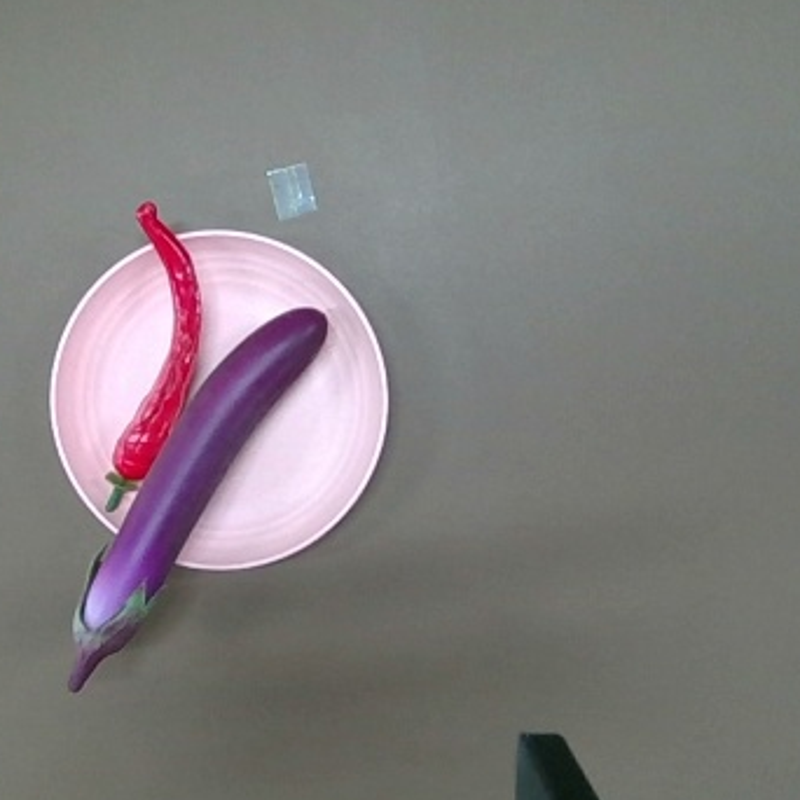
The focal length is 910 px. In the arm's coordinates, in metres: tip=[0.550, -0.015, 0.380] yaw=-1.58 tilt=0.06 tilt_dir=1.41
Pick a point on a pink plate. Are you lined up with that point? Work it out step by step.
Pink plate: at (298, 476)
Going straight down, the gripper lands at: (330, 466)
Error right in the picture ≈ -0.019 m
Error up in the picture ≈ -0.006 m
Picture right, in the arm's axes = (cos(yaw), sin(yaw)) = (cos(-1.58), sin(-1.58)) = (-0.009, -1.000)
Picture up, in the arm's axes = (-sin(yaw), cos(yaw)) = (1.000, -0.009)
Move = error right × picture right + error up × picture up = -0.019 × (-0.009, -1.000) + (-0.006) × (1.000, -0.009) = (-0.006, 0.019) m
New position = tip + move = (0.550, -0.015) + (-0.006, 0.019) = (0.544, 0.004) m
Distance to move = √((-0.006)² + 0.019²) = 0.01992 m
Lined up (within 0.02 m)? 0.01992 < 0.02, so yes
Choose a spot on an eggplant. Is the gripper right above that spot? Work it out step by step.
Eggplant: at (251, 377)
Going straight down, the gripper lands at: (330, 466)
Error right in the picture ≈ -0.042 m
Error up in the picture ≈ 0.054 m
Picture right, in the arm's axes = (cos(yaw), sin(yaw)) = (cos(-1.58), sin(-1.58)) = (-0.009, -1.000)
Picture up, in the arm's axes = (-sin(yaw), cos(yaw)) = (1.000, -0.009)
Move = error right × picture right + error up × picture up = -0.042 × (-0.009, -1.000) + 0.054 × (1.000, -0.009) = (0.054, 0.042) m
New position = tip + move = (0.550, -0.015) + (0.054, 0.042) = (0.604, 0.027) m
Distance to move = √(0.054² + 0.042²) = 0.068 m
Lined up (within 0.02 m)? 0.068 ≥ 0.02, so no
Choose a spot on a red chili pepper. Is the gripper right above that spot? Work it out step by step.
Red chili pepper: at (143, 440)
Going straight down, the gripper lands at: (330, 466)
Error right in the picture ≈ -0.108 m
Error up in the picture ≈ 0.018 m
Picture right, in the arm's axes = (cos(yaw), sin(yaw)) = (cos(-1.58), sin(-1.58)) = (-0.009, -1.000)
Picture up, in the arm's axes = (-sin(yaw), cos(yaw)) = (1.000, -0.009)
Move = error right × picture right + error up × picture up = -0.108 × (-0.009, -1.000) + 0.018 × (1.000, -0.009) = (0.019, 0.108) m
New position = tip + move = (0.550, -0.015) + (0.019, 0.108) = (0.569, 0.093) m
Distance to move = √(0.019² + 0.108²) = 0.110 m
Lined up (within 0.02 m)? 0.110 ≥ 0.02, so no
